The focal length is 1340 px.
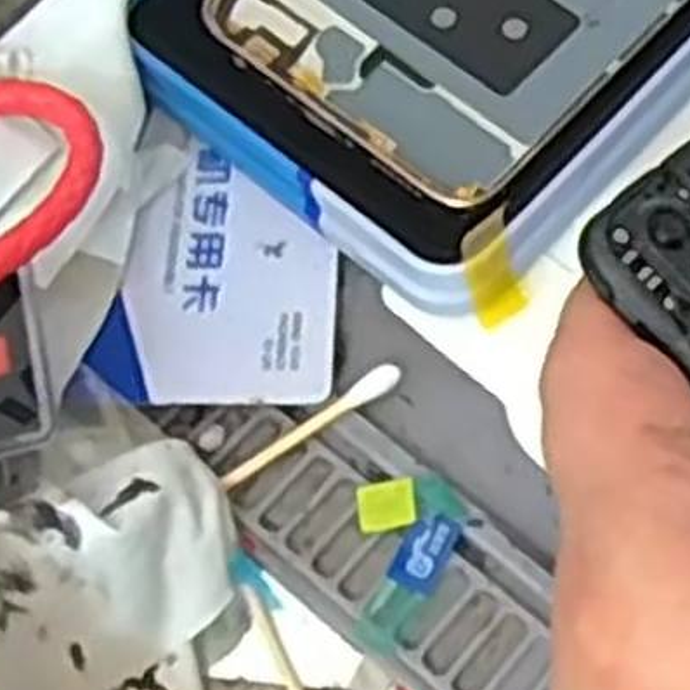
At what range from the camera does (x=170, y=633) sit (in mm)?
233

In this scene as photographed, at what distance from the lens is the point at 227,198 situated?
0.889 ft

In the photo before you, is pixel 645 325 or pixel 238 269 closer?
pixel 645 325

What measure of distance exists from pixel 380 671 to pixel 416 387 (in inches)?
2.05

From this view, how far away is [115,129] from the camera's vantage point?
26.2cm

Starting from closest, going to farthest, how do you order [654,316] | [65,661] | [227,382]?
[654,316] → [65,661] → [227,382]

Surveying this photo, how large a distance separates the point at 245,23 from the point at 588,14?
0.229 ft

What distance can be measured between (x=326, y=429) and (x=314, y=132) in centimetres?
5.7

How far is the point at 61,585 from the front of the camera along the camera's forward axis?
8.87 inches

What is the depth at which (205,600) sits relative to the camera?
235 millimetres

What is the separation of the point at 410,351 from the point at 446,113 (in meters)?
0.048

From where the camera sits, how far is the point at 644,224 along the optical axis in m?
0.204

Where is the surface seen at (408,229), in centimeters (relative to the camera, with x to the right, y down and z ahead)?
(1.2, -2.1, 24.4)

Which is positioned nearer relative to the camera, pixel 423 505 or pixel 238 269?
pixel 423 505

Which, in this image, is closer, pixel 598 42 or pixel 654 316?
pixel 654 316

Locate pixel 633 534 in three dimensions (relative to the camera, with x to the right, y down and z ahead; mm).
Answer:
(37, 24, 169)

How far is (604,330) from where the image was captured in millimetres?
199

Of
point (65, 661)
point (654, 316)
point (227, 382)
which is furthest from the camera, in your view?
point (227, 382)

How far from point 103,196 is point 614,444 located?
11.8 centimetres

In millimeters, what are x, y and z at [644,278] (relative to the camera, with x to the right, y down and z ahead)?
(46, -10, 202)

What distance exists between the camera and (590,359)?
196 mm

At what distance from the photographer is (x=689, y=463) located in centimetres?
17.7

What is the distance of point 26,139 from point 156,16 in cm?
4.1
